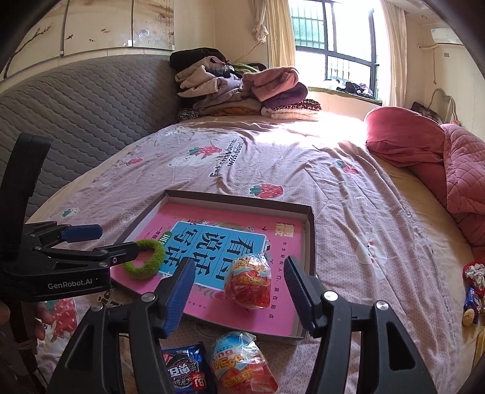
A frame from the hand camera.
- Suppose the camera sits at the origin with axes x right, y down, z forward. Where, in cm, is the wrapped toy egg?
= (0.9, 7.1, 18.4)
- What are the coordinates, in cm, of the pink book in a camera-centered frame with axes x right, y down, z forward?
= (-5.2, 1.2, 33.9)
